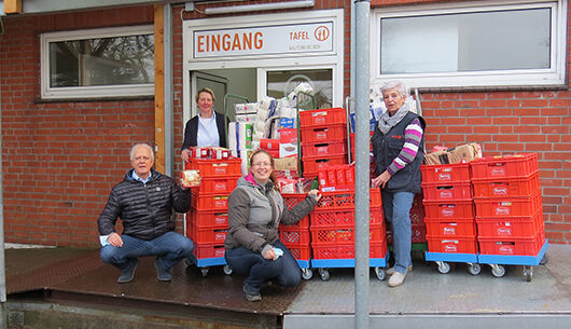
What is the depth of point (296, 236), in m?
4.699
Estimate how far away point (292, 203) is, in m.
4.695
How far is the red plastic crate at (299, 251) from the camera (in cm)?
467.6
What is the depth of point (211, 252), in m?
4.891
